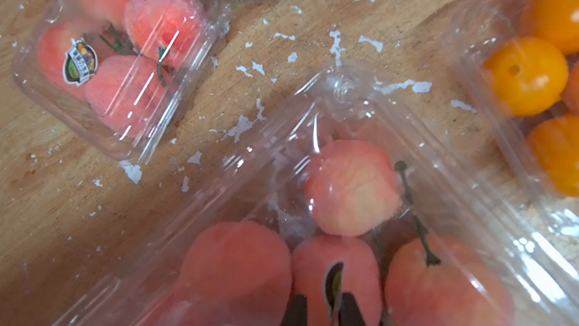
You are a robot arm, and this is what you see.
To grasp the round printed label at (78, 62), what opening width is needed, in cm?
The round printed label at (78, 62): about 1.8cm.
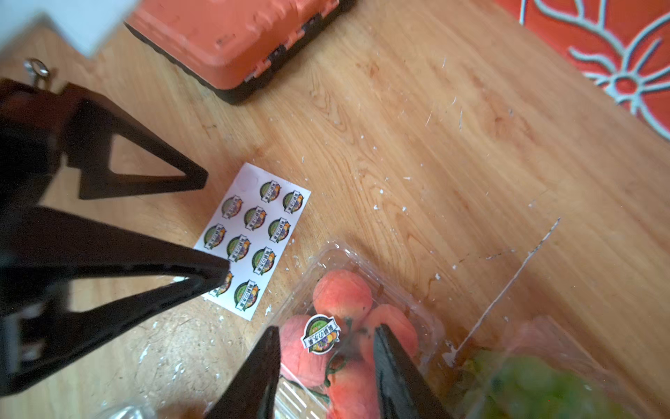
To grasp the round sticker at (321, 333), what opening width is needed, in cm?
The round sticker at (321, 333): about 2.4cm.
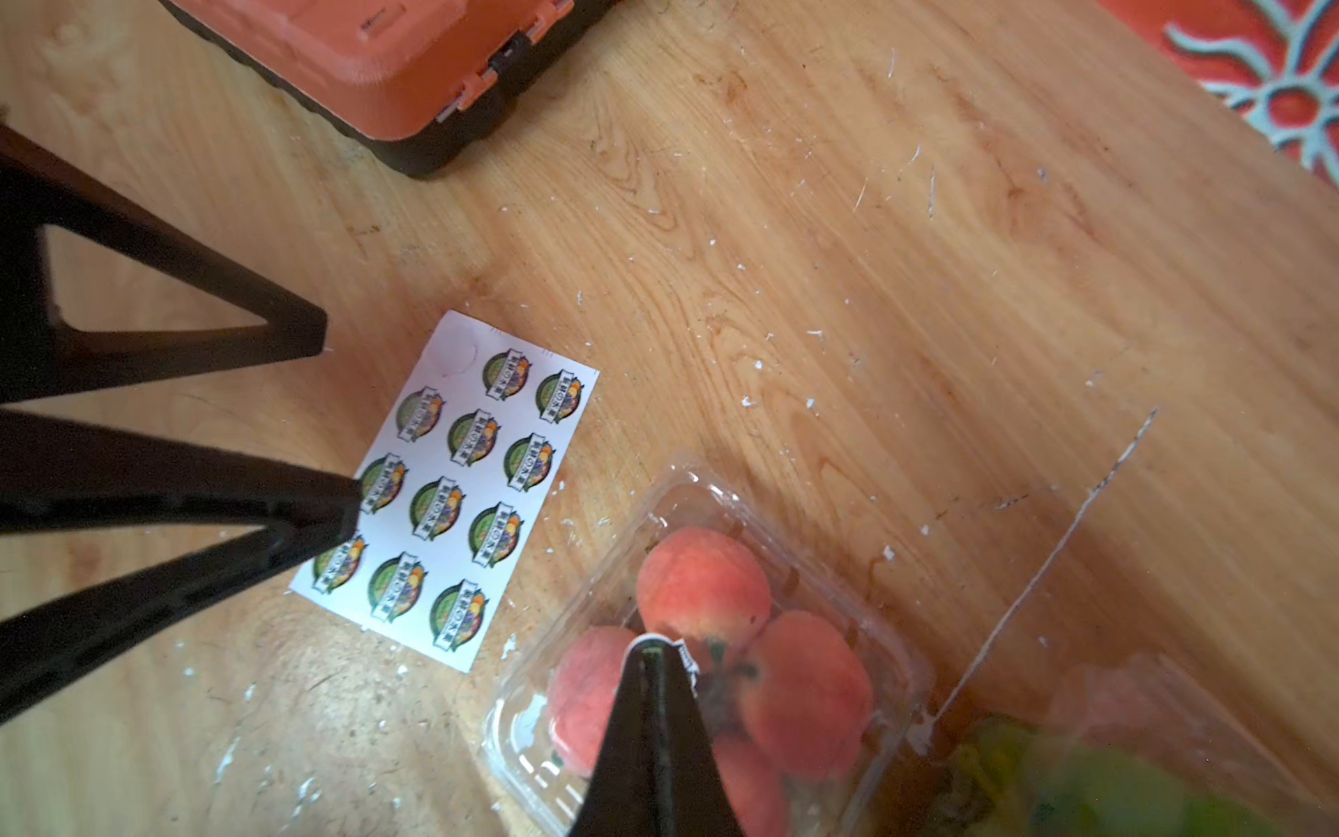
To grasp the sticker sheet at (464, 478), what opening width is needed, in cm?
The sticker sheet at (464, 478): about 7.6cm.
